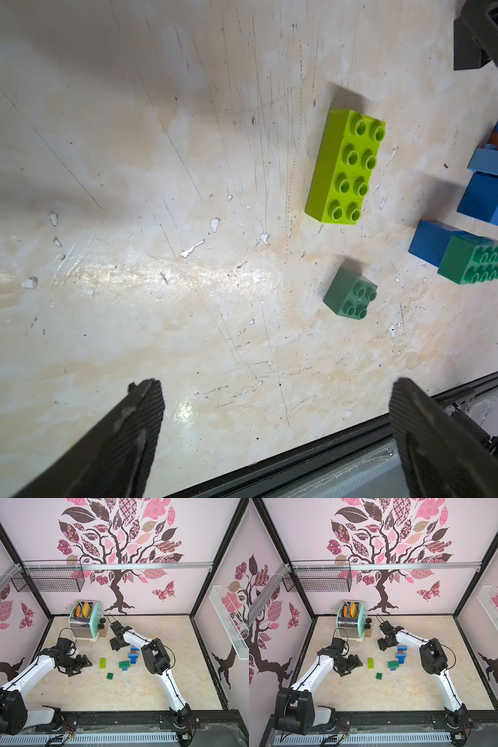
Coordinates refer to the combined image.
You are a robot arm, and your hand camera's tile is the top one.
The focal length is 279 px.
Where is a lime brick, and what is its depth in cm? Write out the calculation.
Location: (346, 168)
Edge pixels: (316, 160), (370, 174)
Size in the image = √((370 - 316)² + (174 - 160)²) = 56 px
Real size ≈ 3.6 cm
Depth = focal length · real size / size in the image = 279 · 3.6 / 56 = 17.9 cm
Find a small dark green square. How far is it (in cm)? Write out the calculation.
Location: (349, 293)
Edge pixels: (339, 316), (361, 275)
Size in the image = √((361 - 339)² + (316 - 275)²) = 47 px
Real size ≈ 3.5 cm
Depth = focal length · real size / size in the image = 279 · 3.5 / 47 = 20.8 cm
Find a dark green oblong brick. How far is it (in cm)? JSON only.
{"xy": [475, 258], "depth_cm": 21.0}
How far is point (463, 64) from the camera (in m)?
0.20
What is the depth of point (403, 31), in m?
0.18
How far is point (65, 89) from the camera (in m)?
0.11
